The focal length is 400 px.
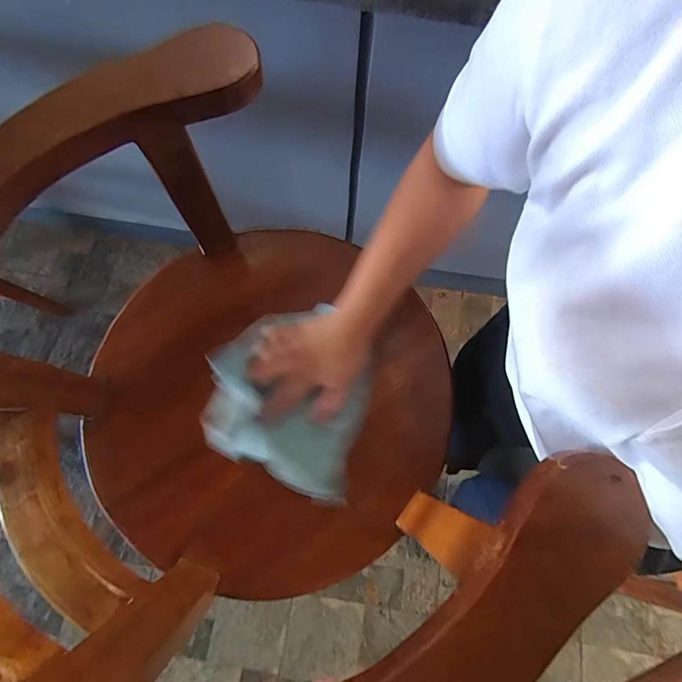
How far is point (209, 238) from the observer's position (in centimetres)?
49.3

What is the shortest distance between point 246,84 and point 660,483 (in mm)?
410

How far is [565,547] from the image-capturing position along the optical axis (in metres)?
0.238

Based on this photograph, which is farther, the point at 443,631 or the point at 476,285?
the point at 476,285

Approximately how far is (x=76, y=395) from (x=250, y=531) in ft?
0.765

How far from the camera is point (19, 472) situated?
13.79 inches

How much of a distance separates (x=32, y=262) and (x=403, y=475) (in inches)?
60.57

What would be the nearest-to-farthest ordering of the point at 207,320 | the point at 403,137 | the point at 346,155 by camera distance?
1. the point at 207,320
2. the point at 403,137
3. the point at 346,155

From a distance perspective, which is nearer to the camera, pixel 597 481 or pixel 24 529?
pixel 597 481

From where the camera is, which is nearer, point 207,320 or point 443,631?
point 443,631

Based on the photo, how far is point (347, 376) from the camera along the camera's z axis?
1.479 ft

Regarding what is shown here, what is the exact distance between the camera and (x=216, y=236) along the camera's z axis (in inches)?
19.52

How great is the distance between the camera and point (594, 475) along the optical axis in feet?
0.816

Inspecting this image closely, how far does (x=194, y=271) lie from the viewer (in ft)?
1.644

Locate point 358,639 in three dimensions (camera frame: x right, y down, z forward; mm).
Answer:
(49, 829, 1111)

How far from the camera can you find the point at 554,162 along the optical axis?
0.685ft

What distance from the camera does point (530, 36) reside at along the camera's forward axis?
24.4 centimetres

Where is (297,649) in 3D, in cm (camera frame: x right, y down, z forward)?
(-12.2, 85.7, 111.2)

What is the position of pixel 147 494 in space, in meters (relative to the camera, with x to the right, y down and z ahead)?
(-0.209, 0.167, 0.433)

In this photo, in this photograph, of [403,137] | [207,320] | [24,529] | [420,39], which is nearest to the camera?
[24,529]

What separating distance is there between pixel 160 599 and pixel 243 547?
9.6 centimetres

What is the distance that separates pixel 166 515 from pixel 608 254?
453 mm

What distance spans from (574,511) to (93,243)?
1.685m
